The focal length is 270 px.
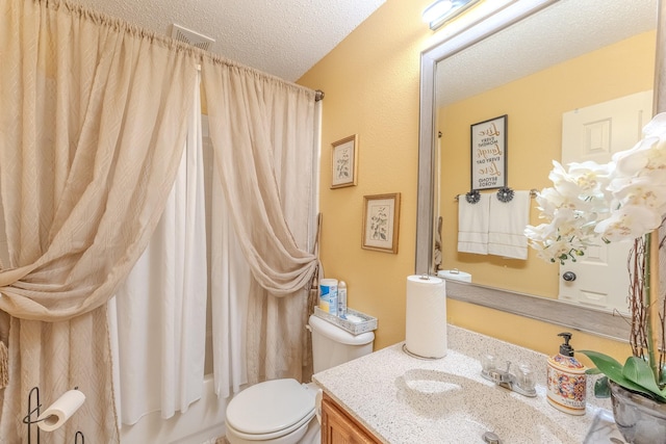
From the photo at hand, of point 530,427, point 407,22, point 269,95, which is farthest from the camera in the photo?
point 269,95

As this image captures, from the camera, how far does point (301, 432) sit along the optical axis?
1.17 meters

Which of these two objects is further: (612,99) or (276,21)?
(276,21)

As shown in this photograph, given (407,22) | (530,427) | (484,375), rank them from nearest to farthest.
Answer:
(530,427), (484,375), (407,22)

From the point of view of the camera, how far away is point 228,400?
1.60 m

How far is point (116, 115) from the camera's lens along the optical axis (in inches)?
45.4

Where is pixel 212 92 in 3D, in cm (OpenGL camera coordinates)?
(-62, 67, -139)

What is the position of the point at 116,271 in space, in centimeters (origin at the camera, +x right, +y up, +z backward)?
(-92, -21, -114)

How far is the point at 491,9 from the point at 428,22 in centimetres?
26

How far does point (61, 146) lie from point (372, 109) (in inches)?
53.5

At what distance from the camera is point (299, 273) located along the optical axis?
1.64 meters

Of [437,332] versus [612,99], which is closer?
[612,99]

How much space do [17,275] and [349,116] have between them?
159 cm

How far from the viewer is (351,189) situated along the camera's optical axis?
60.1 inches

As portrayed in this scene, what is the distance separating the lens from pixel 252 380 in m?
1.56

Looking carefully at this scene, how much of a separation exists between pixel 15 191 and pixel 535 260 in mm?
1871

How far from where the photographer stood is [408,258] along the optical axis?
121 centimetres

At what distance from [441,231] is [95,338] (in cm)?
155

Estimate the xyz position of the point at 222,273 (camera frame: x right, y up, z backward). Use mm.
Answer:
(-612, -287, -1483)

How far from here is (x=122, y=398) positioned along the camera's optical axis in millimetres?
1272

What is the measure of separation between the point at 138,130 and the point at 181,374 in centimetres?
121

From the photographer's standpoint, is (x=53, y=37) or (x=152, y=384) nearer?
(x=53, y=37)

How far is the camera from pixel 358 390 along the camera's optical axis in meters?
0.77
